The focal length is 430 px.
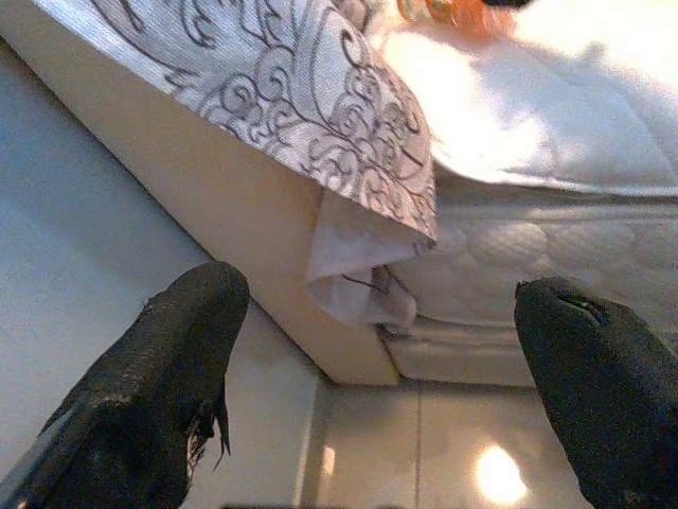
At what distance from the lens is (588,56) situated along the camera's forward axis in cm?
33.7

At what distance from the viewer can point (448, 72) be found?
350 millimetres

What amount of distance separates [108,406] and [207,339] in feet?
0.073

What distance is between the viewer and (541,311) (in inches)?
3.57

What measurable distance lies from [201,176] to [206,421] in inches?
10.47

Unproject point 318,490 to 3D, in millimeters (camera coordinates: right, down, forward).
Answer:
(-34, 389, 726)

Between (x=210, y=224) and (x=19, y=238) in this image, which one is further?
(x=210, y=224)

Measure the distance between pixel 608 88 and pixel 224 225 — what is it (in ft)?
1.057

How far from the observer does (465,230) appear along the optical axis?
14.87 inches

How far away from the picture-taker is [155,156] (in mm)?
305

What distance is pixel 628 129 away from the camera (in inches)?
12.47

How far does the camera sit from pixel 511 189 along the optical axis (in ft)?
1.136

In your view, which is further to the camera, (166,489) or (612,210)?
(612,210)

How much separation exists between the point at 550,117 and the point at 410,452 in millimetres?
593

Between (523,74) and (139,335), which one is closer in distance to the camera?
(139,335)

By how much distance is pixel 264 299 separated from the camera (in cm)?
49.9

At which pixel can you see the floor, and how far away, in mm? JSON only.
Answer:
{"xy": [445, 455], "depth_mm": 712}

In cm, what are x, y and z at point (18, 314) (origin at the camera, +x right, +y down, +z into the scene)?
(-18.4, 3.2, 25.0)
